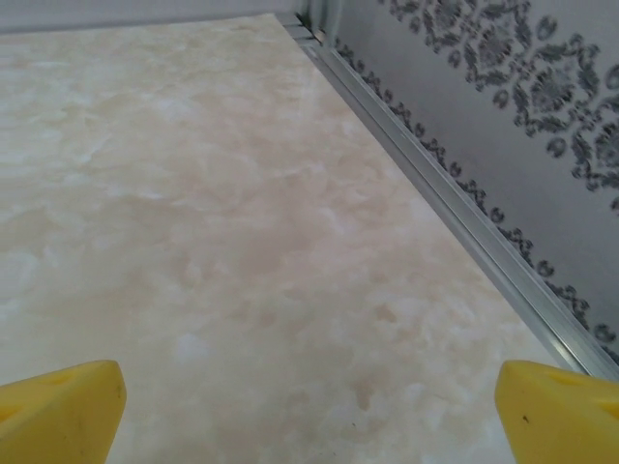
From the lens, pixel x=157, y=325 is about 19.3cm away.
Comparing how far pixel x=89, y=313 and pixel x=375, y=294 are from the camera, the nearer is pixel x=89, y=313.
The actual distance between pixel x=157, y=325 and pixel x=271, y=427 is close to 7.6cm.
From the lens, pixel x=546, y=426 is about 7.6cm away.
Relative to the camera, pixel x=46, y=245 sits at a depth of 20.6cm.
